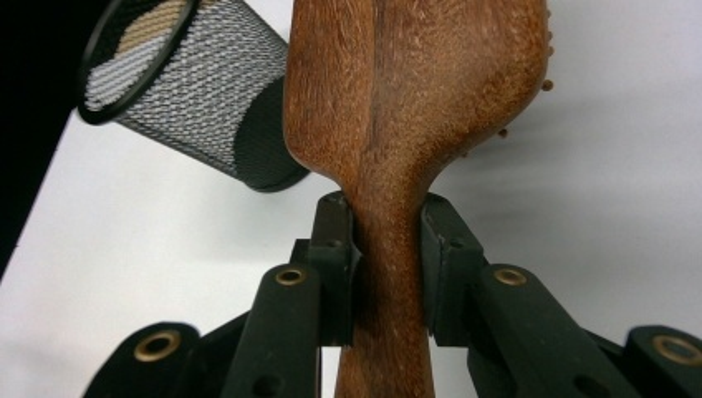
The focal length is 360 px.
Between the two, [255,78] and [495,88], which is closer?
[495,88]

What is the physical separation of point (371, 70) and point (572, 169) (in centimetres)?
9.1

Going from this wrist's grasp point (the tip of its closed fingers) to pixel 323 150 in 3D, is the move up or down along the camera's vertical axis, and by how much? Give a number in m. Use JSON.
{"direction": "up", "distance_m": 0.019}

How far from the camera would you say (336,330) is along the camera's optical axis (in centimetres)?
7.1

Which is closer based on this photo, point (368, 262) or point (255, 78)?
point (368, 262)

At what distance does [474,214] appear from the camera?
146 mm

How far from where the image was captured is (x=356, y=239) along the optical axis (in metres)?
0.088

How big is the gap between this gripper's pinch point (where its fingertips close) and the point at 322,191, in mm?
86

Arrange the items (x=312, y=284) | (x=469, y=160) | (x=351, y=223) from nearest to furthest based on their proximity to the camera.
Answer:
(x=312, y=284), (x=351, y=223), (x=469, y=160)

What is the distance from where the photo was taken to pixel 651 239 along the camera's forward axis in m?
0.113

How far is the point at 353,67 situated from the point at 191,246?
7.76 inches

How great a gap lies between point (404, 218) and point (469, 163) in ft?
0.263

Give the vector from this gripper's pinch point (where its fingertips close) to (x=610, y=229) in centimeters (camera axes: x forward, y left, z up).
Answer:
(0.7, -7.8, -0.4)

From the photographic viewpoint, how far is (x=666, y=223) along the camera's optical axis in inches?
4.44

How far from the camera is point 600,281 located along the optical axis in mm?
117

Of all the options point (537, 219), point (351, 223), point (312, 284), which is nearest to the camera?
point (312, 284)

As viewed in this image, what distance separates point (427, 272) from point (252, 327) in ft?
0.133

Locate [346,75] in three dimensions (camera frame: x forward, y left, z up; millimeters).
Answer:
(90, 1, 31)

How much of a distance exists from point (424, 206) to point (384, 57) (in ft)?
0.122

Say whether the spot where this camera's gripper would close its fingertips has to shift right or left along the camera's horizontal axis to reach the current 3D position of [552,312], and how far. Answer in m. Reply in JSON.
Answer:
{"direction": "right", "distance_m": 0.024}

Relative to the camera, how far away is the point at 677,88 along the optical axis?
122 mm

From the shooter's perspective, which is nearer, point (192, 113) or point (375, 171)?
point (375, 171)

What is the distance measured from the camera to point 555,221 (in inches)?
5.09

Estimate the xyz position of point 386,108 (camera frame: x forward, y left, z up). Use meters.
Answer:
(0.086, -0.009, 0.021)

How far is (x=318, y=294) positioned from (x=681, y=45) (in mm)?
154

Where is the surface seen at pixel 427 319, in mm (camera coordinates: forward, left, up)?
(77, -17, -26)

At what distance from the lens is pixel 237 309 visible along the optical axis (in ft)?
0.655
